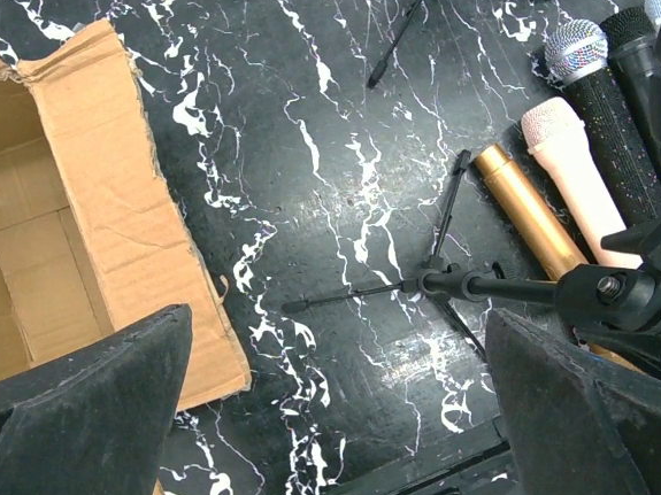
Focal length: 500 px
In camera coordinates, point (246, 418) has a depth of 17.1 in.
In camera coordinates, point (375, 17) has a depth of 18.0 in.
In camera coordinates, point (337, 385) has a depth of 17.3 in.
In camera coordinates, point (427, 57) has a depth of 18.0 in.
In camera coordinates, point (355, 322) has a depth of 17.4 in.
